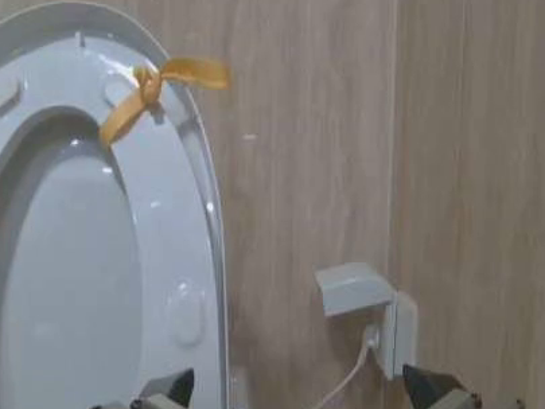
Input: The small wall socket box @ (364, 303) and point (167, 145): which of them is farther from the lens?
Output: The small wall socket box @ (364, 303)
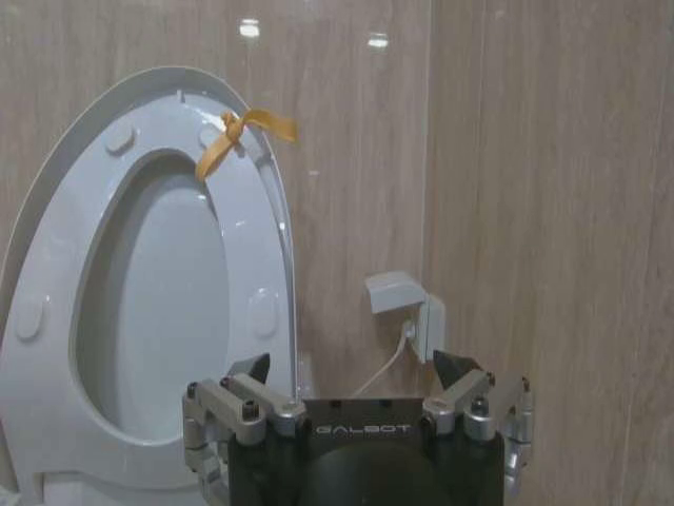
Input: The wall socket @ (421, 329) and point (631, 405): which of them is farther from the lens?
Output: The wall socket @ (421, 329)
